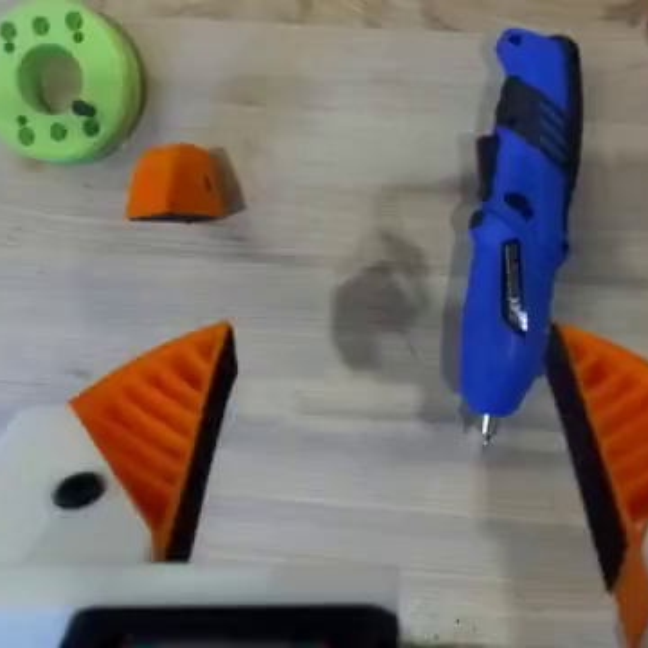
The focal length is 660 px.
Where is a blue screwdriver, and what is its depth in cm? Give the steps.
Position in the image: (522, 234)
Edges: (499, 416), (541, 34)
Apparent size = sqrt((541 - 499)**2 + (416 - 34)**2) = 384 px
Actual size ~ 19.8 cm
Depth = focal length * actual size / apparent size = 660 * 19.8 / 384 = 34.0 cm
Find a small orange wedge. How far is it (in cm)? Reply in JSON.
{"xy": [179, 184], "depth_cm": 31.6}
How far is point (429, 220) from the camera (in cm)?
38.1
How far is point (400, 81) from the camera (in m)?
0.372
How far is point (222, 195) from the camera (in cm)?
38.6
